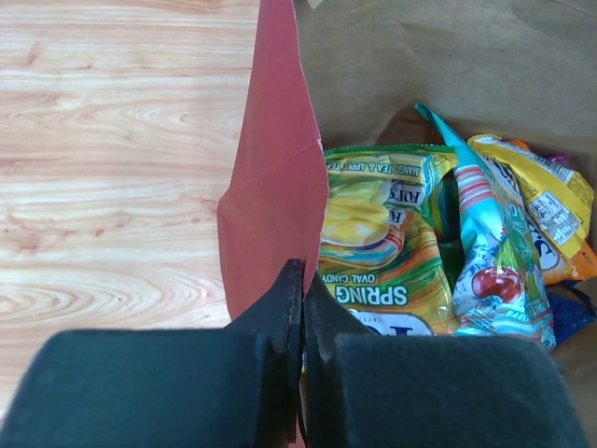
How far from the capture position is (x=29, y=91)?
371 millimetres

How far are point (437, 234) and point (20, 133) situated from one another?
40.9 centimetres

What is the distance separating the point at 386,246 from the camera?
20.8 centimetres

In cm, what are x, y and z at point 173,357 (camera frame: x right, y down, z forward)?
(-1.2, 1.2, 3.3)

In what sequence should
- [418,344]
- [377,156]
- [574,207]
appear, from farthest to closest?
[574,207] → [377,156] → [418,344]

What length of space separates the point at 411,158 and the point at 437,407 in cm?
20.3

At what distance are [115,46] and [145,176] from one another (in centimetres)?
14.5

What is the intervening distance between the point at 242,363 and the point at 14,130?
45.5 centimetres

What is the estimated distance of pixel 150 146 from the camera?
1.207 ft

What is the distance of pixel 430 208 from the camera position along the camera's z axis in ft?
0.70

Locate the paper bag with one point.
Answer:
(275, 187)

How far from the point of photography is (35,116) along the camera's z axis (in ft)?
1.21

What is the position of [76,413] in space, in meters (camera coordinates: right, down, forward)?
(-0.019, 0.016, 0.030)

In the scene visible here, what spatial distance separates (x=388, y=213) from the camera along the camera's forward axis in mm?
214

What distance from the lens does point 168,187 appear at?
0.36 metres

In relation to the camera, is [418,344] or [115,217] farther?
[115,217]

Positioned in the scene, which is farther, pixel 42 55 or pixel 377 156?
pixel 42 55

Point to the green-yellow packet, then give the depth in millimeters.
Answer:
(382, 253), 208 millimeters

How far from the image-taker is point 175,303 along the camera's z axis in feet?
1.16
